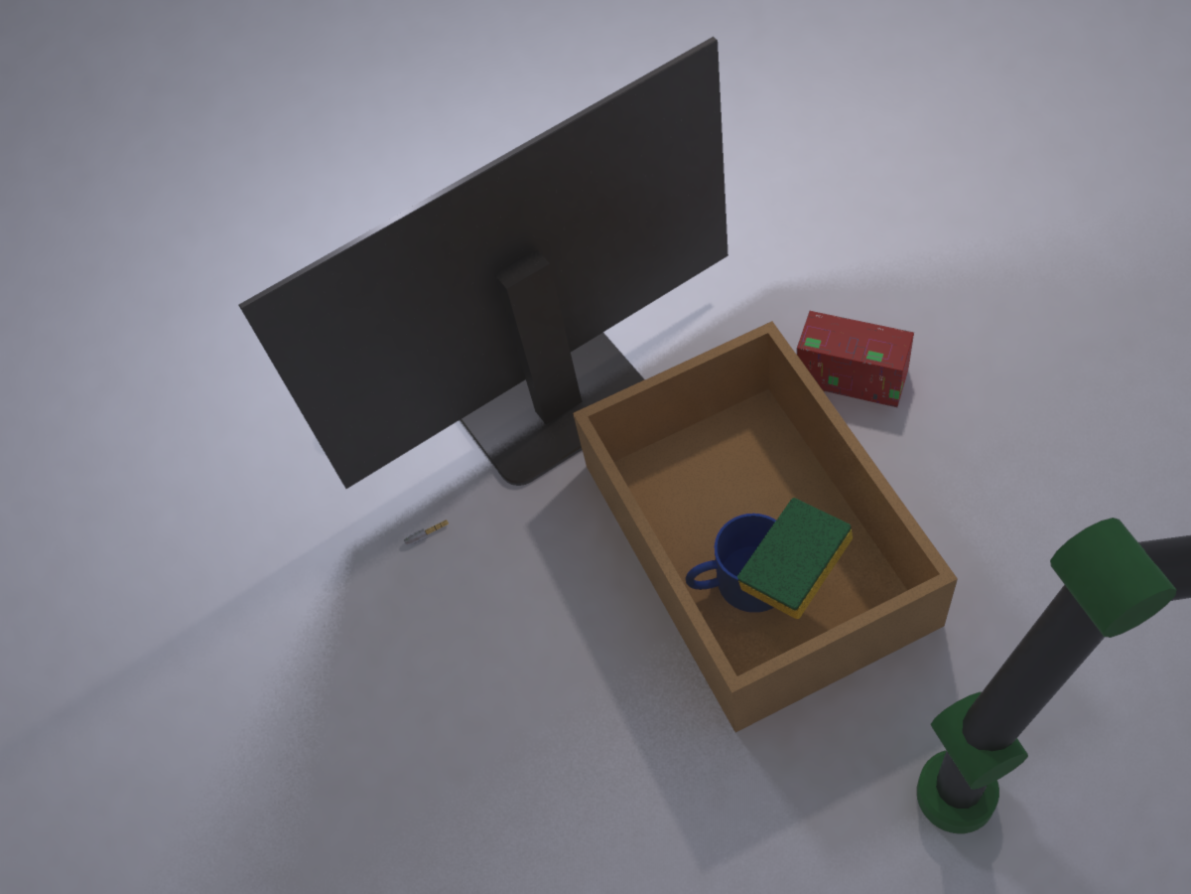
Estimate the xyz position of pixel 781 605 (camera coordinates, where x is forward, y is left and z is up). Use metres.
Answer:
(1.306, -0.193, -0.164)

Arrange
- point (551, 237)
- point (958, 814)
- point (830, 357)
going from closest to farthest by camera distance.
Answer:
1. point (958, 814)
2. point (551, 237)
3. point (830, 357)

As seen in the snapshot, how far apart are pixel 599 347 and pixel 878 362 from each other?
0.360m

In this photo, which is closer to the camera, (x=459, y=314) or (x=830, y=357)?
(x=459, y=314)

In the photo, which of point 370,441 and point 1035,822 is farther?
point 370,441

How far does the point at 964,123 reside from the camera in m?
1.765

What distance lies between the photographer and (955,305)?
1605 millimetres

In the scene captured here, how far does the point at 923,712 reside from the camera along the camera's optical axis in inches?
52.56

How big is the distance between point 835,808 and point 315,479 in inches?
29.26

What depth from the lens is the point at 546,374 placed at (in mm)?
1498

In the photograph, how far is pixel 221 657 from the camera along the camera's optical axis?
1.470 metres

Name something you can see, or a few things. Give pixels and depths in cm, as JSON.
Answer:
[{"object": "plug", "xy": [423, 533], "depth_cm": 151.1}, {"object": "box", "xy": [856, 358], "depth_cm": 148.7}]

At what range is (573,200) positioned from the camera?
134.8 cm

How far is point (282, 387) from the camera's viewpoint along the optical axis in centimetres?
166.6

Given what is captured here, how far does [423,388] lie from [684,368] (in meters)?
0.301

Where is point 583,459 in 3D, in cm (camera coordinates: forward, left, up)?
(155.2, 1.5, -1.5)

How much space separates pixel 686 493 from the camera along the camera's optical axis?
1.506m

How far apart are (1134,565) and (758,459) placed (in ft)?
2.158
